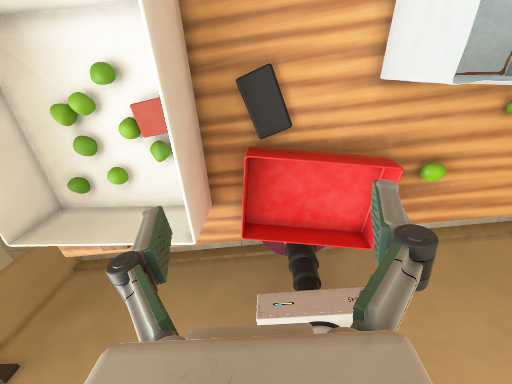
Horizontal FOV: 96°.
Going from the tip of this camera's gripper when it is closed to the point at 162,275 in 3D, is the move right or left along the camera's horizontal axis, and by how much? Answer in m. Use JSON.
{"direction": "left", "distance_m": 0.056}

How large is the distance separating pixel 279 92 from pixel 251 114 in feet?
0.300

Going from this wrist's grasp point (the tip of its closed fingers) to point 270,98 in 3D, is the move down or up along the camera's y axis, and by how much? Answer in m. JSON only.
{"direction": "up", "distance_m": 0.256}

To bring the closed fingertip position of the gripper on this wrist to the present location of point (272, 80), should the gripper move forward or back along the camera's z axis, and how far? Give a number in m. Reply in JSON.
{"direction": "forward", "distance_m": 0.424}

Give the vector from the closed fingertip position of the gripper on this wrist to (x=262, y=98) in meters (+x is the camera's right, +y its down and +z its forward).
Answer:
(0.011, -0.256, 0.445)

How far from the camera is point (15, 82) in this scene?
62.2 cm

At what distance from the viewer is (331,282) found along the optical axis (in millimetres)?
1404

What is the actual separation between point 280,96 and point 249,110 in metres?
0.089

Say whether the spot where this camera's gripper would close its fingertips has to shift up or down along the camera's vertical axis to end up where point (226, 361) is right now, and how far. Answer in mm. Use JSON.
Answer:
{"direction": "down", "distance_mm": 27}

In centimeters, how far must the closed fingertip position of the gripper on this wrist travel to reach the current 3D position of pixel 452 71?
40.5

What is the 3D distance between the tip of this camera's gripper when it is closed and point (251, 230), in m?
0.621

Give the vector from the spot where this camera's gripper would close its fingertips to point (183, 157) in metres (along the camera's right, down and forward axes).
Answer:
(-0.173, -0.091, 0.374)

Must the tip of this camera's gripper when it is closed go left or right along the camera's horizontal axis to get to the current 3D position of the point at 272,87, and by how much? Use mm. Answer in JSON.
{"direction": "right", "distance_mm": 37}

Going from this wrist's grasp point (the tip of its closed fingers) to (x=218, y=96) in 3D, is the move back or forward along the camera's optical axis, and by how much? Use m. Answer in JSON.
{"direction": "forward", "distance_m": 0.465}

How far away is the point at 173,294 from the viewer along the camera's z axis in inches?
59.62

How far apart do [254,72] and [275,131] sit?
0.515 ft

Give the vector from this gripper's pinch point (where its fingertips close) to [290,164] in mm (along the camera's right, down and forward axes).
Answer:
(99, -94, 539)

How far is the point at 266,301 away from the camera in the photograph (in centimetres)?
78.8

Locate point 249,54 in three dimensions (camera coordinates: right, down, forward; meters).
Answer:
(-0.016, -0.342, 0.574)

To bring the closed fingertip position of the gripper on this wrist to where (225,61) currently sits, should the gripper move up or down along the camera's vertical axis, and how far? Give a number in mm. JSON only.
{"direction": "up", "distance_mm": 342}
